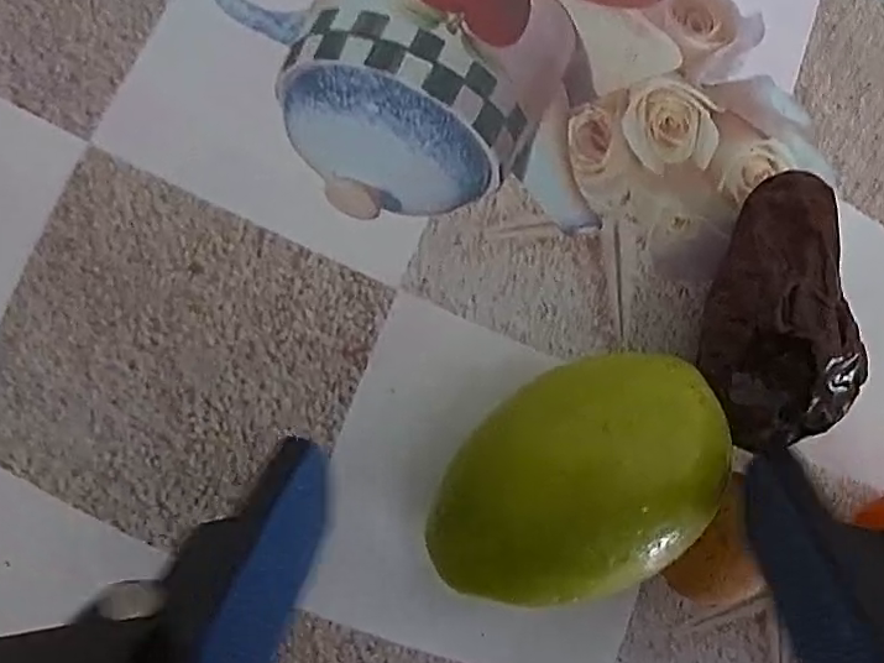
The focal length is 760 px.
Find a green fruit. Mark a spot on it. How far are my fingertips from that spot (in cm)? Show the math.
Where the fingertips would meet: pixel (526, 444), depth ≈ 13.1 cm
Green fruit: pixel (594, 473), depth ≈ 11.2 cm
Ahead = object depth − fingertip depth = 11.2 − 13.1 = -1.9 cm
Right of the fingertips ≈ 1.0 cm
Down from the fingertips ≈ 0.0 cm
Distance = √(ahead² + right² + down²) = √((-1.9)² + 1.0² + 0.0²) = 2.1 cm
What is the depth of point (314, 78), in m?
0.144
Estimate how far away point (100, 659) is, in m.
0.062
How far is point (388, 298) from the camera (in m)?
0.141
